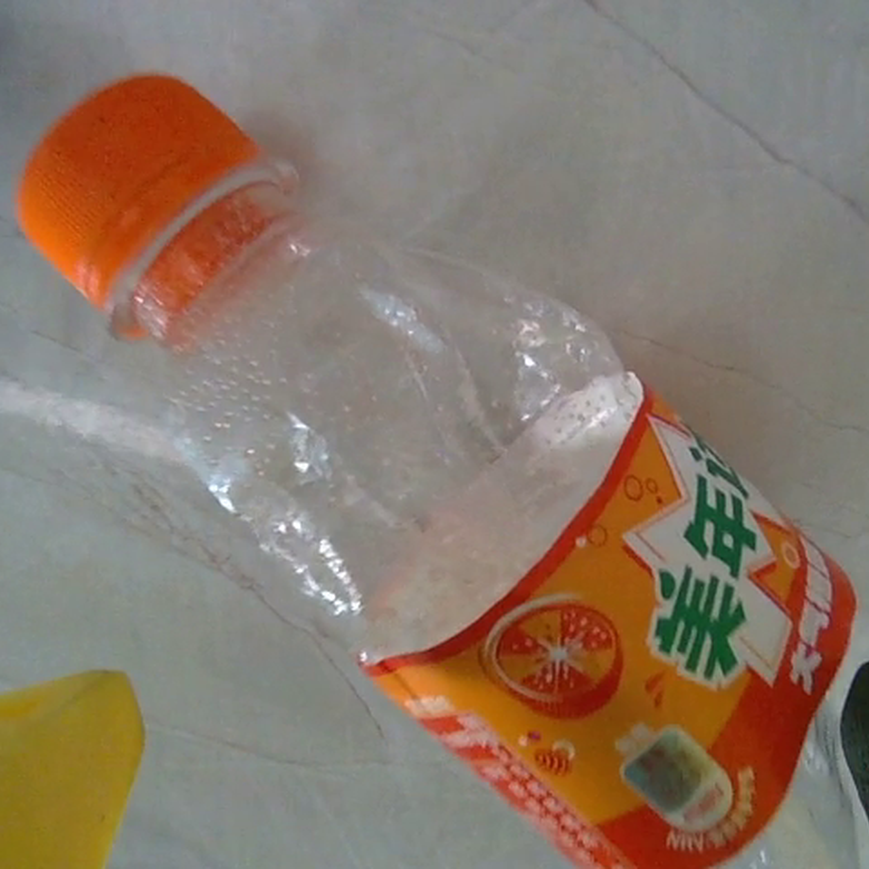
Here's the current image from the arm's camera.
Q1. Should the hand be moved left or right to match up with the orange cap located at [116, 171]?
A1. left

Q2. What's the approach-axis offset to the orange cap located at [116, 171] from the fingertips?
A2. approx. 0.023 meters

